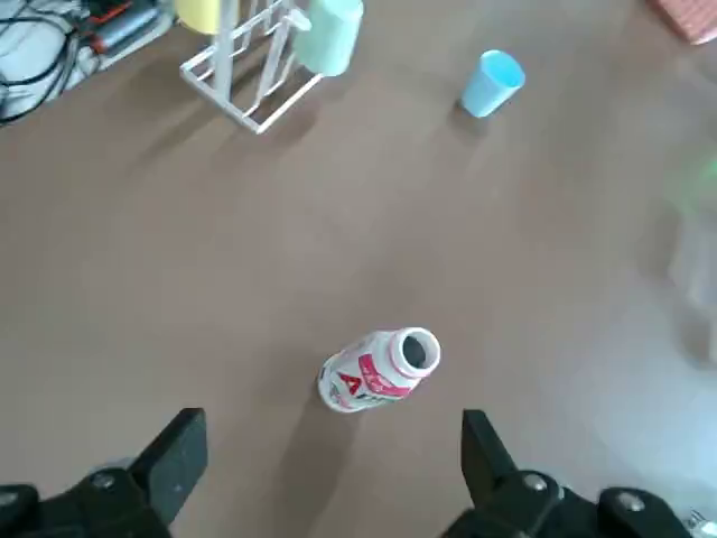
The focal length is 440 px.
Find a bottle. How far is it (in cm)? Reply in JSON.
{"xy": [378, 368], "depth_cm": 35.3}
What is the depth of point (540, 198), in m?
0.732
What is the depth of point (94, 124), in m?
0.516
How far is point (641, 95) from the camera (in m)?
0.965
